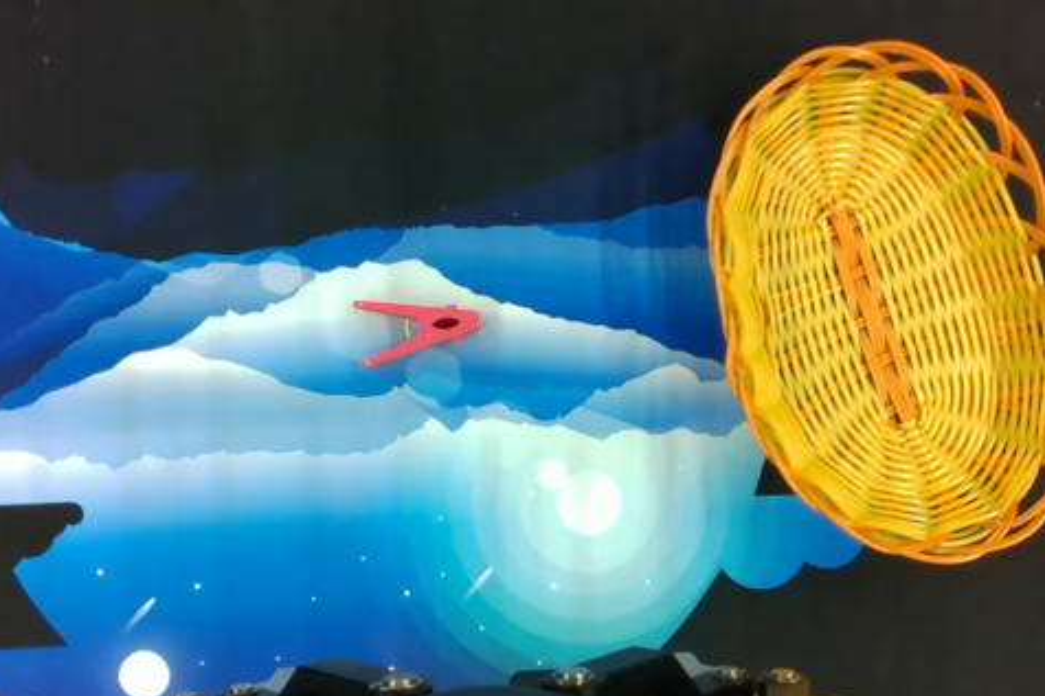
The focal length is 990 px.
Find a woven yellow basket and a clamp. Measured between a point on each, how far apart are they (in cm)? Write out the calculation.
Woven yellow basket: pixel (899, 308), depth ≈ 43.9 cm
Clamp: pixel (420, 332), depth ≈ 44.1 cm
Offset across the image ≈ 21.2 cm
Depth offset = 44.1 - 43.9 = 0.2 cm
Total distance = √(offset across the image² + depth offset²) = √(21.2² + 0.2²) = 21.2 cm
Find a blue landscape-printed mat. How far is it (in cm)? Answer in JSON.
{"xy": [288, 506], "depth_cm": 44.7}
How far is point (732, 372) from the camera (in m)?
0.407
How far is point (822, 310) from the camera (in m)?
0.439
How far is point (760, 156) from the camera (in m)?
0.427
